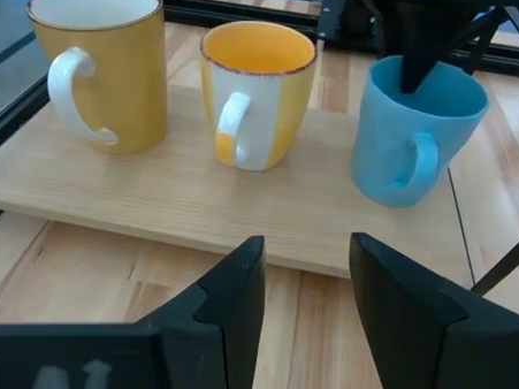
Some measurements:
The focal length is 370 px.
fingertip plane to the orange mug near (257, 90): 6.4 inches.
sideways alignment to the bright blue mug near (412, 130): Right by 3.5 inches.
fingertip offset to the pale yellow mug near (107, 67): Left by 5.0 inches, up by 1.8 inches and forward by 7.0 inches.
